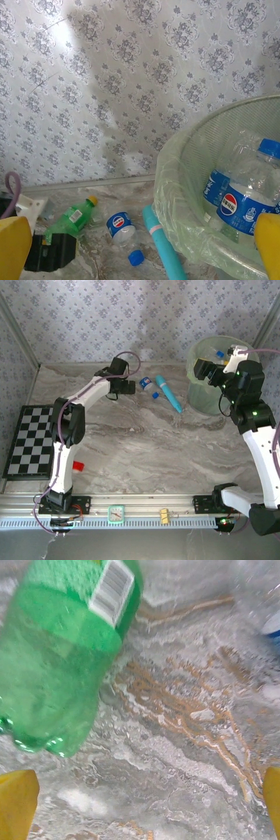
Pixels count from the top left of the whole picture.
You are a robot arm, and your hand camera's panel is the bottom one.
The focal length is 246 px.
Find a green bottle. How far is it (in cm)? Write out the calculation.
Location: (56, 652)
Edge pixels: (5, 618), (113, 660)
Apparent size = √((113 - 5)² + (660 - 618)²) = 116 px
Physical size ≈ 5.5 cm
Depth = focal length × physical size / apparent size = 246 × 5.5 / 116 = 11.7 cm
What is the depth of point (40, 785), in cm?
15.7
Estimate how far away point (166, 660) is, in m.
0.169
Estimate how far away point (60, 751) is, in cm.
12.5
